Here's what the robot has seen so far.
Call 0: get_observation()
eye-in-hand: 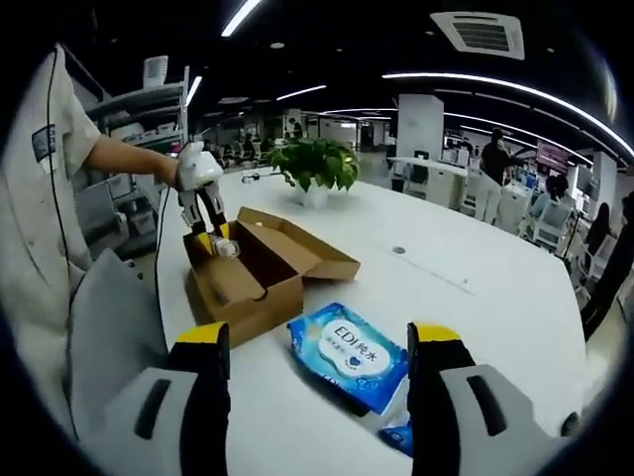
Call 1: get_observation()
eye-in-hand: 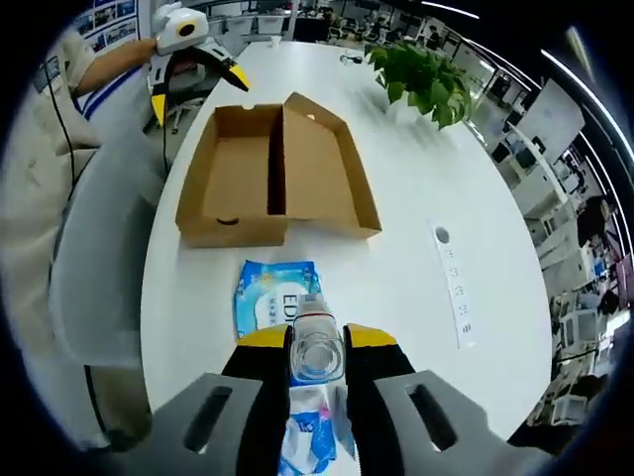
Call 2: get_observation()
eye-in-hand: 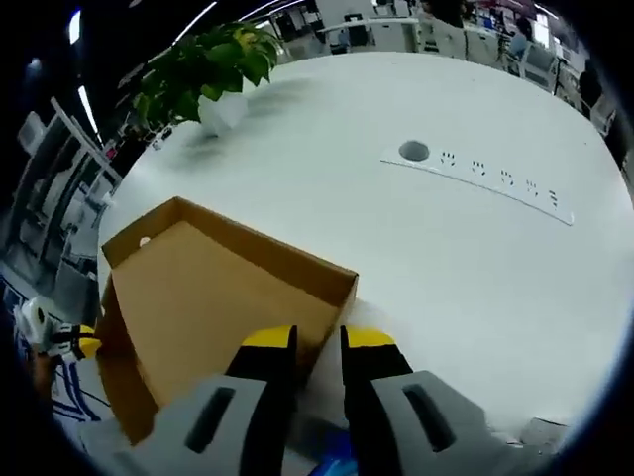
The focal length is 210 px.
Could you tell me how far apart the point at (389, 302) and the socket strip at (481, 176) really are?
approx. 0.183 meters
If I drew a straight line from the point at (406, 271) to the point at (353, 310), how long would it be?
approx. 0.057 meters
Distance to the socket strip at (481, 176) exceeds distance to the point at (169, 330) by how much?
approx. 0.038 meters
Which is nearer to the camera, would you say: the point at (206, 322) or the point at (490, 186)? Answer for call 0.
the point at (206, 322)
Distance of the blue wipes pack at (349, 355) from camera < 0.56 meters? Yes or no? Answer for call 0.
yes
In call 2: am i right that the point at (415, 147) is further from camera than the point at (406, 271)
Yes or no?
yes
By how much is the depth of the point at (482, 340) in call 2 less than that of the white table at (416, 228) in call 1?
0.283 meters
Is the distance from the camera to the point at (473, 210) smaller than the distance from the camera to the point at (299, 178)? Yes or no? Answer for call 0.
no
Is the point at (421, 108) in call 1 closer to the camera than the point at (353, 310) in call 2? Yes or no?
no
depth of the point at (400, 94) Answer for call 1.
approx. 0.442 meters
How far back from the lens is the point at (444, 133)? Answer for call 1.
approx. 0.651 meters
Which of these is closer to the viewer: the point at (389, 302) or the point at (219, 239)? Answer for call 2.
the point at (389, 302)
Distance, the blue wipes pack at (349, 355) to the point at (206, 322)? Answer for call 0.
approx. 0.261 meters
